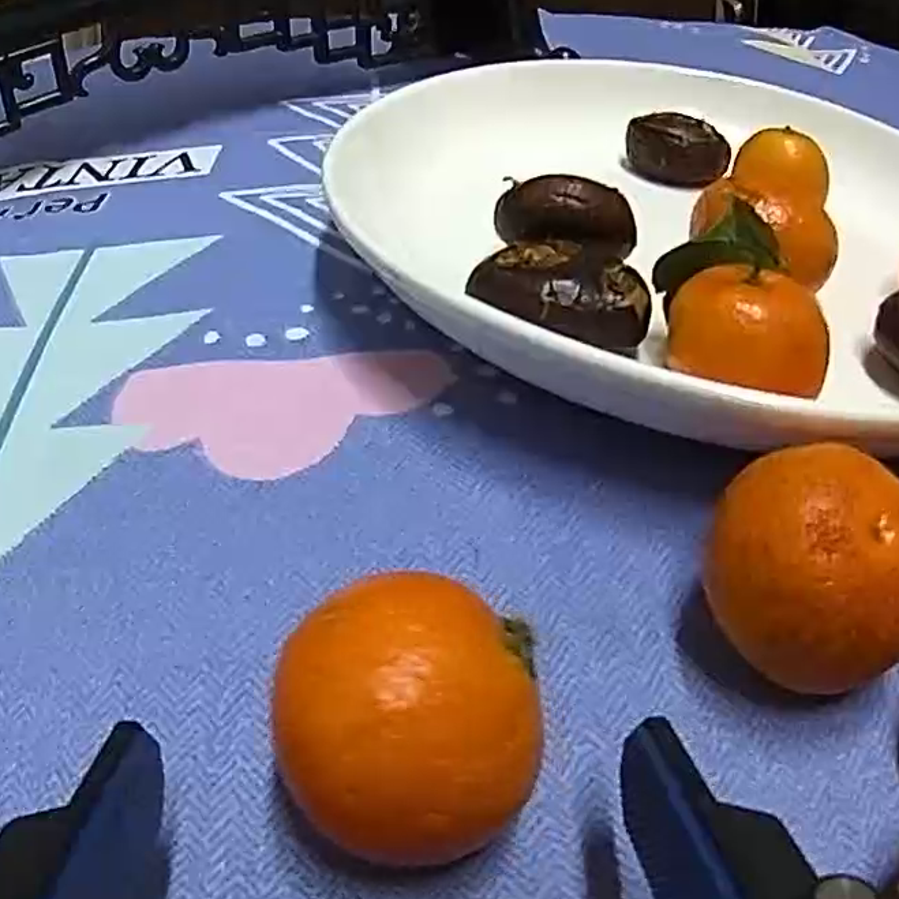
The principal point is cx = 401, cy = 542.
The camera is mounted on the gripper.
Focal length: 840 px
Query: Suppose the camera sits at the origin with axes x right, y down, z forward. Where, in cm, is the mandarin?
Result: [0.1, 2.5, 10.6]
